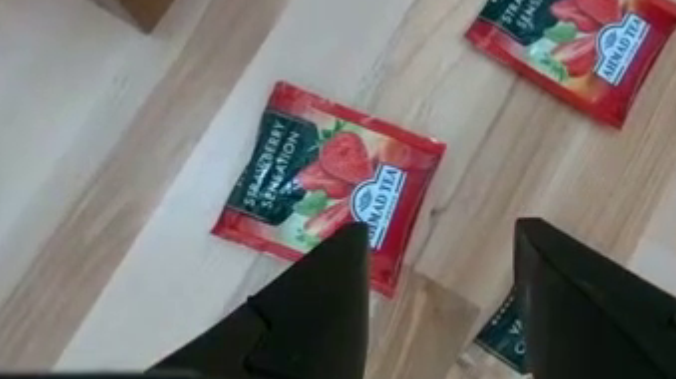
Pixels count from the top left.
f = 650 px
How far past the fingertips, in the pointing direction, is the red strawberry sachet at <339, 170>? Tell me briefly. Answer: The approach-axis offset between the TCP and the red strawberry sachet at <339, 170> is 14.0 cm.
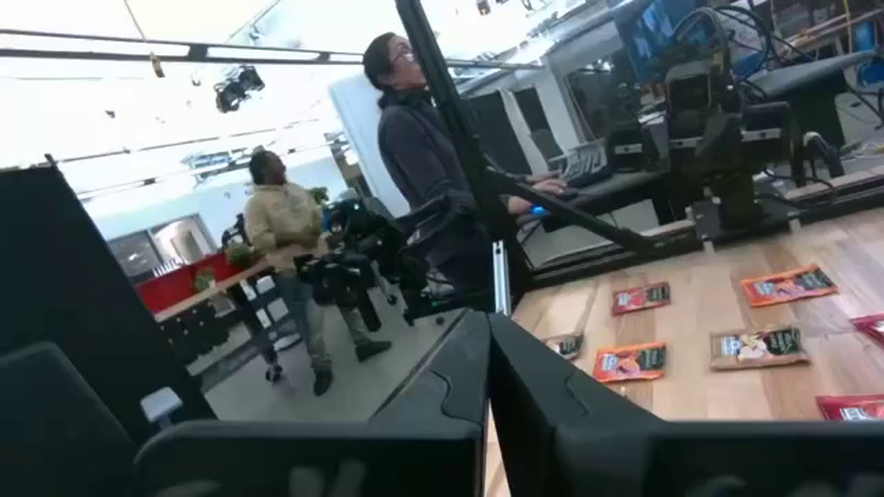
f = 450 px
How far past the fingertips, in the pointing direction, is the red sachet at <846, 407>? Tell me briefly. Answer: The approach-axis offset between the TCP and the red sachet at <846, 407> is 16.0 cm.
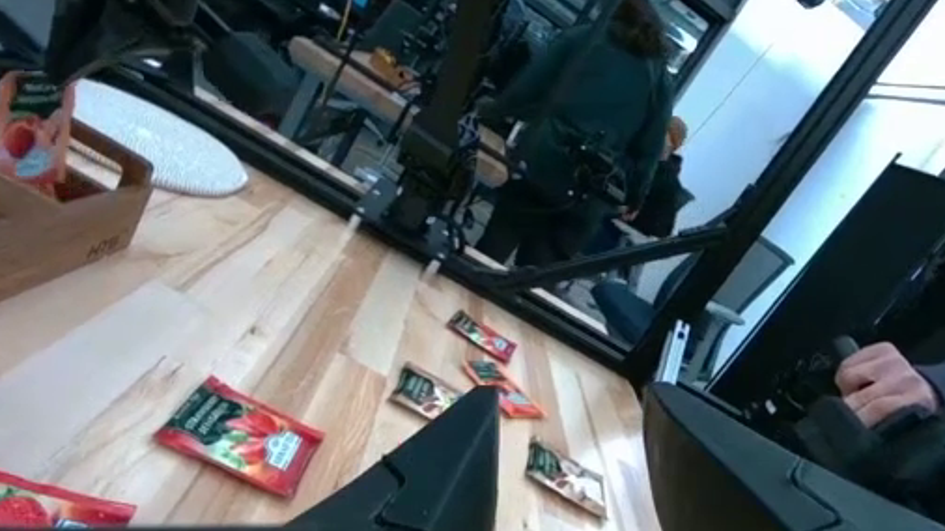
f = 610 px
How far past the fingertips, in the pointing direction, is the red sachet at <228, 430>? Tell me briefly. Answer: The approach-axis offset between the TCP and the red sachet at <228, 430> is 18.9 cm.
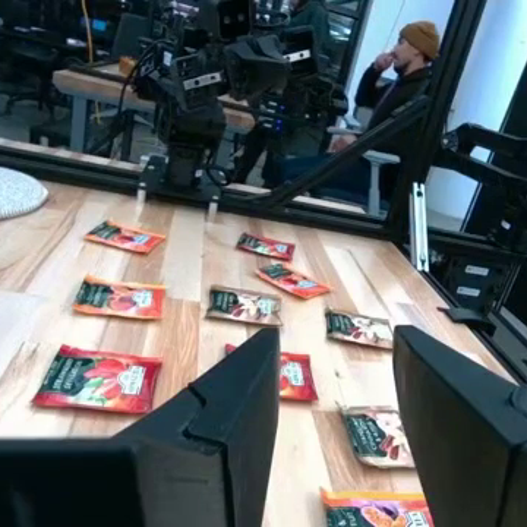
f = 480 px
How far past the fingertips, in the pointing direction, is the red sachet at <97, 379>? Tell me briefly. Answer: The approach-axis offset between the TCP and the red sachet at <97, 379> is 19.1 cm.
